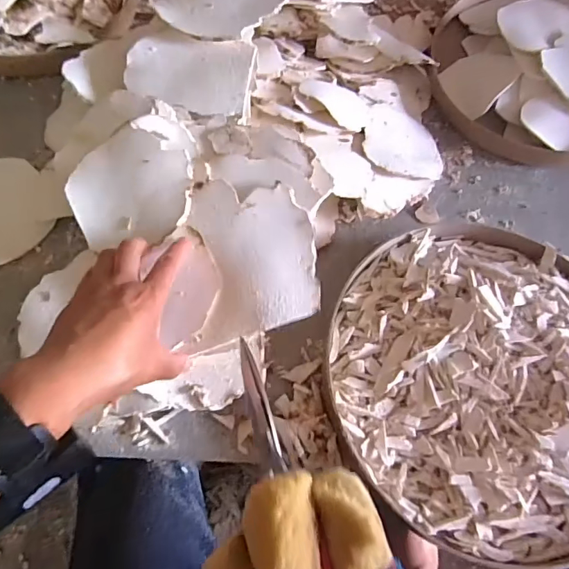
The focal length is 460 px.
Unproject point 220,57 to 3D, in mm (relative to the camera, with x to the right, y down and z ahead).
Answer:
(-73, -260, 503)

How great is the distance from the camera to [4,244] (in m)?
0.489

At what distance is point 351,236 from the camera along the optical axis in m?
0.524

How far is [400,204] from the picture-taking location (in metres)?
0.522

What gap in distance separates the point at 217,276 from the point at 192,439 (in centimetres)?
14.5

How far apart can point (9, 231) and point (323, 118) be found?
1.186 feet

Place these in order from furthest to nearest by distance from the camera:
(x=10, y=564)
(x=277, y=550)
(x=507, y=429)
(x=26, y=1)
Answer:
(x=10, y=564)
(x=26, y=1)
(x=507, y=429)
(x=277, y=550)

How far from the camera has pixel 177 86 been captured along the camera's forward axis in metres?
0.495

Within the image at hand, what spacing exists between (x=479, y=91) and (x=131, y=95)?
438 mm

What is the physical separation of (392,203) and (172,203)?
0.245 meters

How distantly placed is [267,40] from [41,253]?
379 millimetres

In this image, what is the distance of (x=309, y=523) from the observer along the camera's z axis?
0.890 ft

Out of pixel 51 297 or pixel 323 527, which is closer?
pixel 323 527

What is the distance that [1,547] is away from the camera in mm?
869

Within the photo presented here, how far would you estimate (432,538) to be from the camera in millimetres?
374

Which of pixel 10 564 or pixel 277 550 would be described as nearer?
pixel 277 550

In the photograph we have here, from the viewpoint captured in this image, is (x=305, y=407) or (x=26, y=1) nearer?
(x=305, y=407)

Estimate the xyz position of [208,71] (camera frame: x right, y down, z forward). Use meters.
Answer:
(-0.085, -0.242, 0.500)

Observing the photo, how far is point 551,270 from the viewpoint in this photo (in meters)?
0.468

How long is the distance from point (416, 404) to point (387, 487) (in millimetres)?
73

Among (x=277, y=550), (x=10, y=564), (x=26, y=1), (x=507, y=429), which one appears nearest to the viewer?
(x=277, y=550)

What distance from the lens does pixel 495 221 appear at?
53.4 centimetres

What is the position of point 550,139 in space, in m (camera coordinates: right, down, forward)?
(0.325, -0.177, 0.533)
